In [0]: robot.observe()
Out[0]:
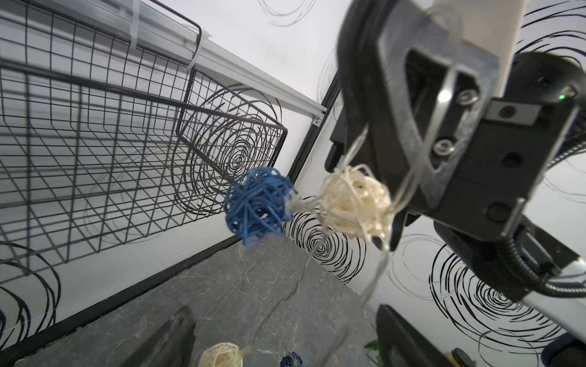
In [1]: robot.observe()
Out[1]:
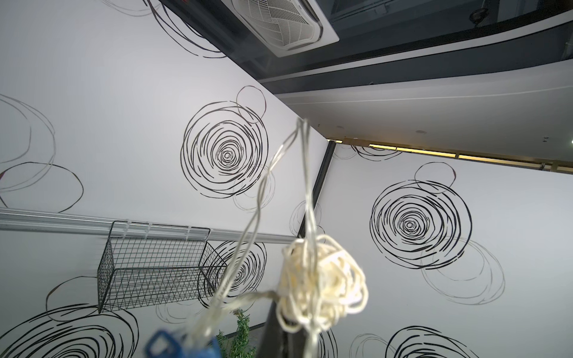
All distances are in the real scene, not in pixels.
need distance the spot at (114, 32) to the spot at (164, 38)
around 9.9 centimeters
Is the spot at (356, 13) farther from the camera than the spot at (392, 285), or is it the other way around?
the spot at (356, 13)
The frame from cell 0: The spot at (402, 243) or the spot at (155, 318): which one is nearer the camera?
the spot at (155, 318)
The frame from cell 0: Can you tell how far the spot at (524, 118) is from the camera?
around 10.1 centimeters
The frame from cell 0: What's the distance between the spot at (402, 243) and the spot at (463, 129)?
around 67.6 centimeters
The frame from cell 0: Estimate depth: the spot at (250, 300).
around 49.4 centimeters
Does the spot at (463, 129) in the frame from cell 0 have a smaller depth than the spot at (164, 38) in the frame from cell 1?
yes
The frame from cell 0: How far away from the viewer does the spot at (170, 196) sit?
around 39.9 centimeters
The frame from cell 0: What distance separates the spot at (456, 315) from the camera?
around 64.0 centimeters
